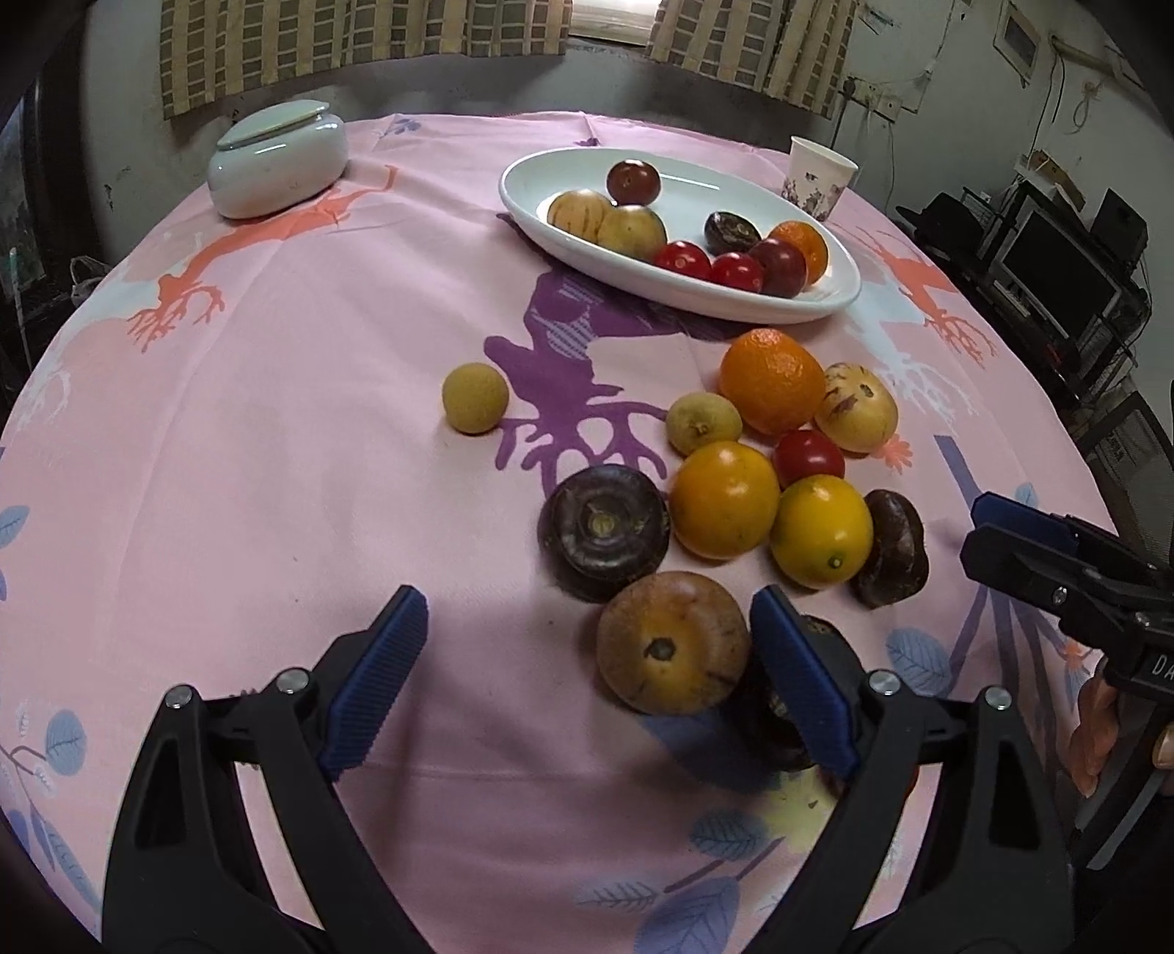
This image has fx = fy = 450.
> If a marble started at the paper cup and rolled straight toward the right edge of the photo, would it cross the photo's centre line?
(A) yes
(B) no
B
> Suppose a light puff of air blows the paper cup slightly toward the camera's right. Do the paper cup and the white jar end up further apart or closer together?
(A) closer together
(B) further apart
B
> Would a robot that believes the brown fruit near 674,637 is further right than the small yellow fruit near 475,395 in this view be mistaken?
(A) no
(B) yes
A
> Which is nearer the right edge of the frame, the small yellow fruit near 475,395 or the white jar?
(A) the white jar
(B) the small yellow fruit
B
